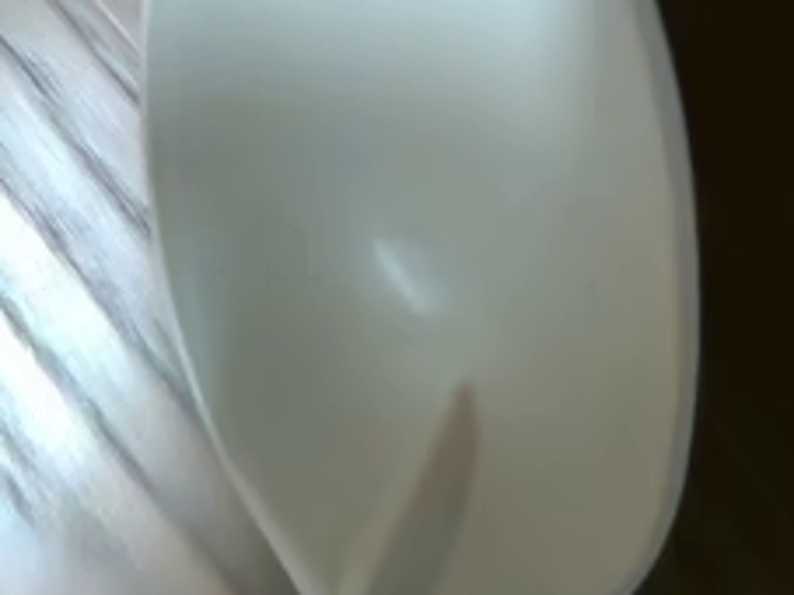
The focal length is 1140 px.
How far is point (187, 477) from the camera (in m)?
0.10
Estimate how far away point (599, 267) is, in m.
0.09
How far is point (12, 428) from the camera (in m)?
0.09
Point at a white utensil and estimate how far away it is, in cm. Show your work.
Pixel: (428, 239)
Opposite edges: (190, 372), (694, 316)
Size in the image = sqrt((694 - 190)^2 + (372 - 316)^2) = 507 px
Actual size: about 4.0 cm
Depth = focal length * actual size / size in the image = 1140 * 4.0 / 507 = 9.0 cm
